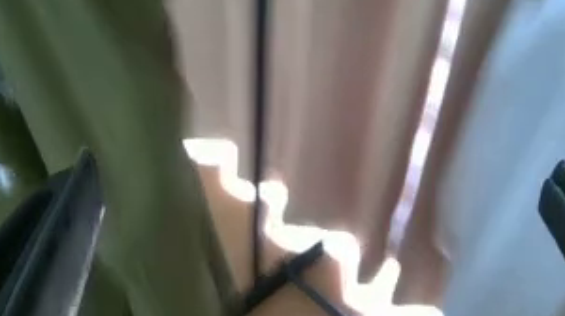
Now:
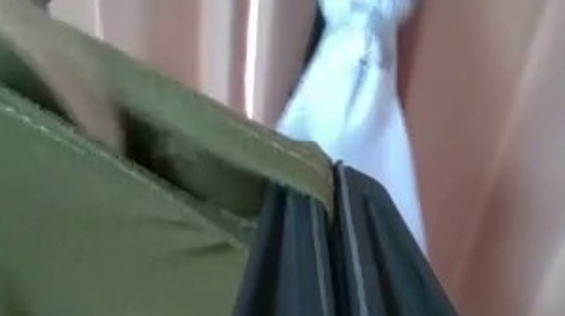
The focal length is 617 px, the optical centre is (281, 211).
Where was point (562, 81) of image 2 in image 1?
out of view
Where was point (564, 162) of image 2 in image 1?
out of view
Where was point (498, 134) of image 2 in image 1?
out of view
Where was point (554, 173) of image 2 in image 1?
out of view
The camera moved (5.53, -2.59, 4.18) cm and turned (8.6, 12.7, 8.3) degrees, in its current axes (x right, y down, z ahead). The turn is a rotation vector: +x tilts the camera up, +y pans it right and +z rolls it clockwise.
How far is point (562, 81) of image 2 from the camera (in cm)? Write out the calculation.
Same point in image 1: out of view, so can't triangulate
Estimated depth ≈ 56.5 cm
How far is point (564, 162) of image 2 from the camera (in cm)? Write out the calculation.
Same point in image 1: out of view, so can't triangulate
Estimated depth ≈ 61.4 cm
